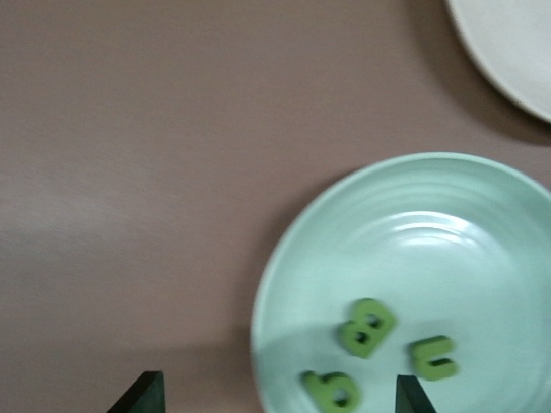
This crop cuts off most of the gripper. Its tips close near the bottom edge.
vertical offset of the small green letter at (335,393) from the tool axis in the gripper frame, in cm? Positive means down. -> 2.9
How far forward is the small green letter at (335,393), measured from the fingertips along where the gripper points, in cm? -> 6.0
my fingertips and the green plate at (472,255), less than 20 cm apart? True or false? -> True
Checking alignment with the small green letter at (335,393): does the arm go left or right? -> right
